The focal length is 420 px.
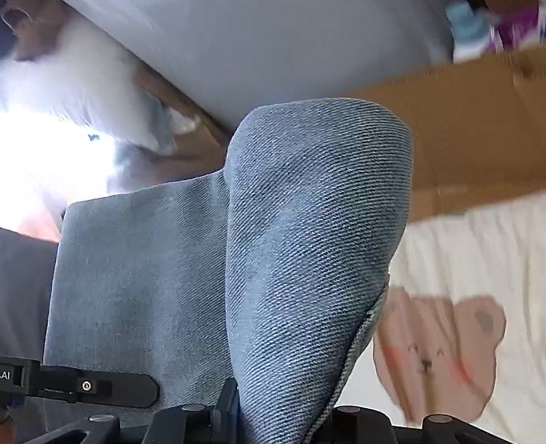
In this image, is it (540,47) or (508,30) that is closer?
(540,47)

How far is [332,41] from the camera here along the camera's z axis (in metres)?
0.575

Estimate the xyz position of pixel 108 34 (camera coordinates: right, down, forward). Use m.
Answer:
(-0.302, -0.361, 0.693)

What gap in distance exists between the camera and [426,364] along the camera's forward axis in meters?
0.508

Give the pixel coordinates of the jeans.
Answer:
(311, 245)

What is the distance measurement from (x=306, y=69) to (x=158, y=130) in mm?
314

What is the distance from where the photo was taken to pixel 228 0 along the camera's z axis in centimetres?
56.2

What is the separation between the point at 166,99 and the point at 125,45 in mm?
136

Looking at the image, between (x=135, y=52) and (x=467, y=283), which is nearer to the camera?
(x=467, y=283)

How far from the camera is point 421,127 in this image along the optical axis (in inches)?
23.10

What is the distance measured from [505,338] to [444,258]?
158 mm

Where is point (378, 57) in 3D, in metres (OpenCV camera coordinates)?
(0.150, -0.243, 0.570)

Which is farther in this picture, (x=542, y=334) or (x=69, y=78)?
(x=69, y=78)

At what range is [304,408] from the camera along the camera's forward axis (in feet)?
0.287

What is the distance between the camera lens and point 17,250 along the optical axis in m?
0.780

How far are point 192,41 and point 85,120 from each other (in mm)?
262

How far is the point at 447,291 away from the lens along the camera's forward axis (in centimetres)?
54.6

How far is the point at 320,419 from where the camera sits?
87 millimetres
